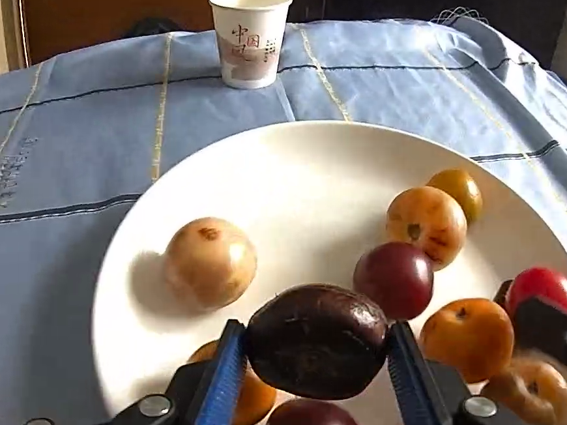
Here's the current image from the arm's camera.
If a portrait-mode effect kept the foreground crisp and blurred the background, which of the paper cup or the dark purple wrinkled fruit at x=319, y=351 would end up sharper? the dark purple wrinkled fruit
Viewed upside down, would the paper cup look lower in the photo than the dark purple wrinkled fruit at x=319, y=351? yes
